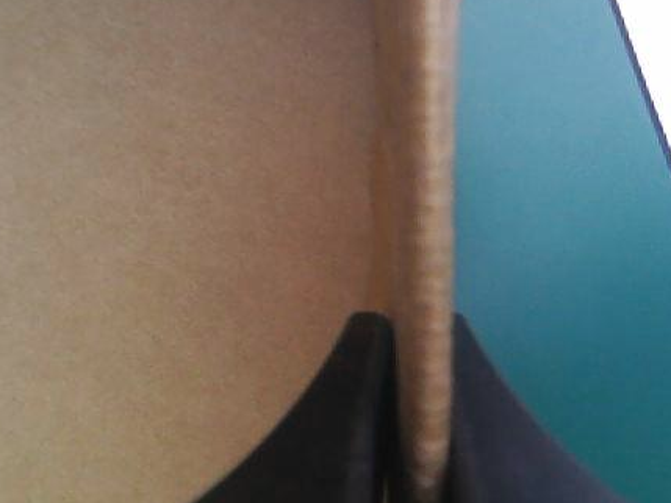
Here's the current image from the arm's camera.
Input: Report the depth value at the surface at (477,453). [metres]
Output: Looks like 0.082 m.
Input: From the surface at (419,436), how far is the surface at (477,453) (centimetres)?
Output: They're about 1.2 cm apart.
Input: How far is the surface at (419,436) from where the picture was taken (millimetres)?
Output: I'd say 92 mm.
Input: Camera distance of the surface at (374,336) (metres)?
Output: About 0.109 m.
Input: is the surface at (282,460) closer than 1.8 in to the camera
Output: no
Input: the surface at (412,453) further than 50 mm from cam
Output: yes
